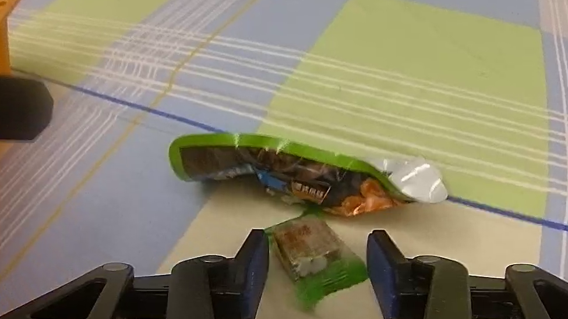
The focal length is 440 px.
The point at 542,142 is 0.000 meters above the table.
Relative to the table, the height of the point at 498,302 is 0.067 meters.
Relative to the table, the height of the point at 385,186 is 0.021 meters.
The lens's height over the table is 0.154 meters.
